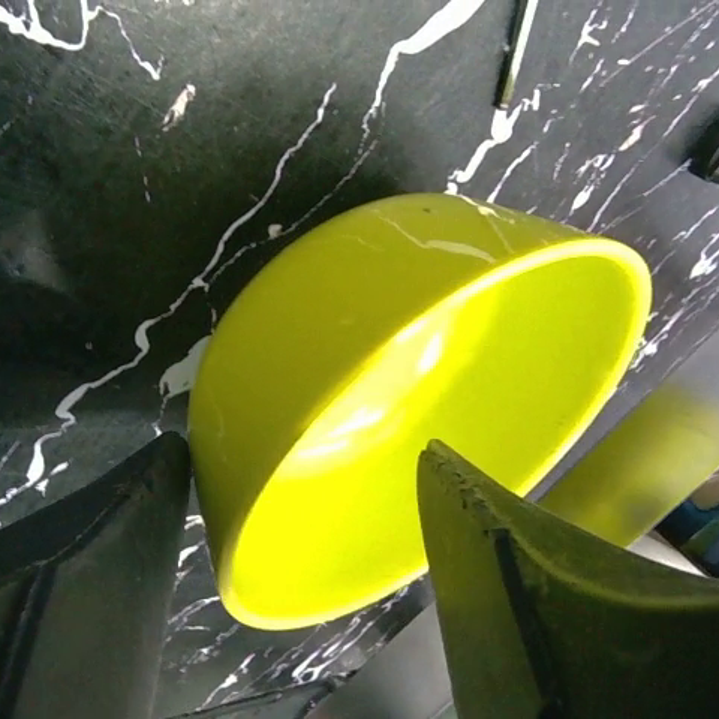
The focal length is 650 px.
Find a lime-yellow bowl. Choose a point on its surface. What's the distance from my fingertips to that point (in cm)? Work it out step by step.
Where the fingertips would meet: at (300, 443), depth: about 14.9 cm
Lime-yellow bowl: at (492, 315), depth: about 16.7 cm
Ahead = object depth - fingertip depth = 16.7 - 14.9 = 1.8 cm
Right of the fingertips: about 4.9 cm
Down from the fingertips: about -3.1 cm
Total distance = sqrt(ahead^2 + right^2 + down^2) = sqrt(1.8^2 + 4.9^2 + (-3.1)^2) = 6.1 cm
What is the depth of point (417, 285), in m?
0.101
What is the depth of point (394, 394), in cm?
18.2
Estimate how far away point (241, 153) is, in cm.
12.4
